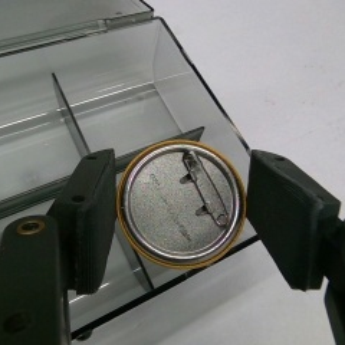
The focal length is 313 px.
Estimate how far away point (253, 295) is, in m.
0.156
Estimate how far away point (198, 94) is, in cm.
15.4
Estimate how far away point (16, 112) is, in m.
0.176
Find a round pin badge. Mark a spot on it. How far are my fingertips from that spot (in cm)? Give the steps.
Where the fingertips would meet: at (189, 178), depth ≈ 11.2 cm
Round pin badge: at (181, 206), depth ≈ 9.8 cm
Ahead = object depth − fingertip depth = 9.8 − 11.2 = -1.4 cm
Right of the fingertips ≈ -0.3 cm
Down from the fingertips ≈ 0.9 cm
Total distance = √(ahead² + right² + down²) = √((-1.4)² + (-0.3)² + 0.9²) = 1.7 cm
